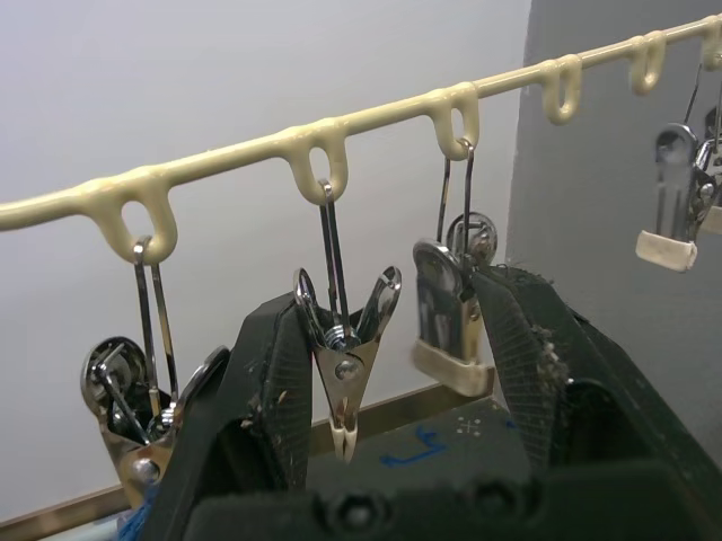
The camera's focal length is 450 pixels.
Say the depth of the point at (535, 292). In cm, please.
8.2cm.
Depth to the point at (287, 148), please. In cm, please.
10.3cm.
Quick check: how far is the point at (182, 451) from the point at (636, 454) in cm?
6.4cm.
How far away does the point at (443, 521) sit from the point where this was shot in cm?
5.1cm.
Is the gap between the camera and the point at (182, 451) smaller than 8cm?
Yes.
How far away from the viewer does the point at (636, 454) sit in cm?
6.2cm.
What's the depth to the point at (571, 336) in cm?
7.1cm.
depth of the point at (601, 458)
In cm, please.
6.6cm.
